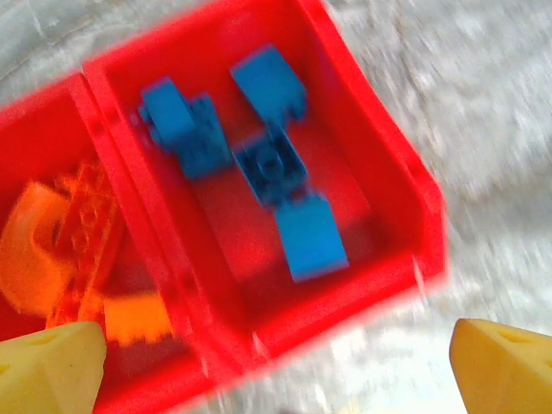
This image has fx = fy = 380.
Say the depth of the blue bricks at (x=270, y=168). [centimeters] 20.7 centimeters or so.
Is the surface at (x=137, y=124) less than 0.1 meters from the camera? no
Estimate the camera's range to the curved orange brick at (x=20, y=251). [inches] The camera is 8.5 inches from the curved orange brick at (x=20, y=251).
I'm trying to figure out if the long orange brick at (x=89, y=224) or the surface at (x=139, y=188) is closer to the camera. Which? The surface at (x=139, y=188) sits closer.
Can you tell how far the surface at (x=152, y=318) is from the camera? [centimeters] The depth is 20.9 centimeters.
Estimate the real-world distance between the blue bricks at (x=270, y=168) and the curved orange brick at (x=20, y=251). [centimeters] Around 15.6 centimeters, point to point.
